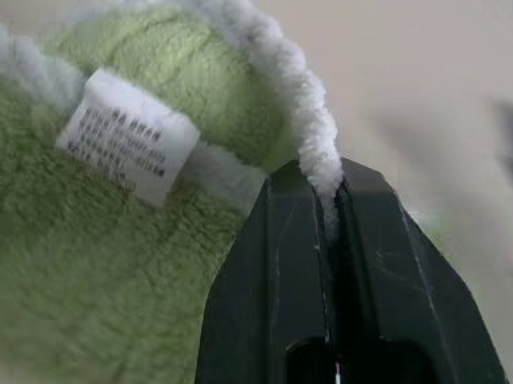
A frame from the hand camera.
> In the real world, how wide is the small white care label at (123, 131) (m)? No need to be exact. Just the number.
0.02
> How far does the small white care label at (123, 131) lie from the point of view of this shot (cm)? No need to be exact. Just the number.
10
